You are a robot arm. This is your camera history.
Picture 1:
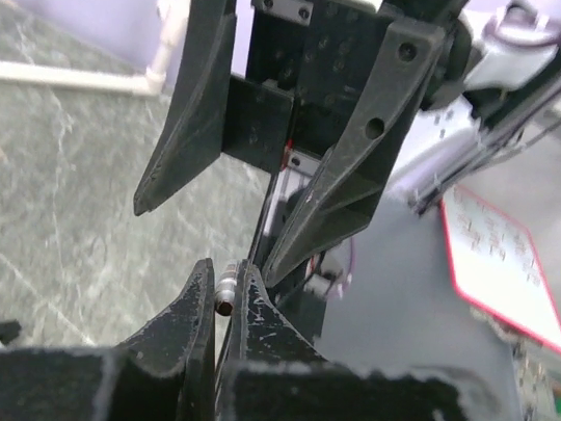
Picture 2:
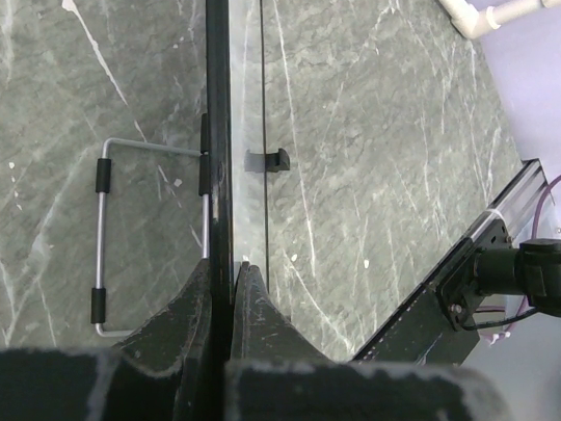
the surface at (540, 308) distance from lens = 21.5 in
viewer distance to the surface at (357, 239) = 20.2 in
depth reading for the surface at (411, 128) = 23.6 in
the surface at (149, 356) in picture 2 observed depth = 2.8 in
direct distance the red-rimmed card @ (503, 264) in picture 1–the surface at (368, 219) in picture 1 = 32.2 in
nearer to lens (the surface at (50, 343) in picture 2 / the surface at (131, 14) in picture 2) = the surface at (50, 343) in picture 2
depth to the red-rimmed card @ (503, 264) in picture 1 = 37.1 in
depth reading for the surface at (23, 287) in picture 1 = 19.3 in
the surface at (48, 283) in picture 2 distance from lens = 12.2 in
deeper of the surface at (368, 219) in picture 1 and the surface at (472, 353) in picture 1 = the surface at (472, 353) in picture 1
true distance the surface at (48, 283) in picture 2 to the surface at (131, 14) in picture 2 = 9.0 in
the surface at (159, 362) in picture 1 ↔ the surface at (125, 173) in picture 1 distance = 24.4 in
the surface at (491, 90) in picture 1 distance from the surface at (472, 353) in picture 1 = 18.0 in
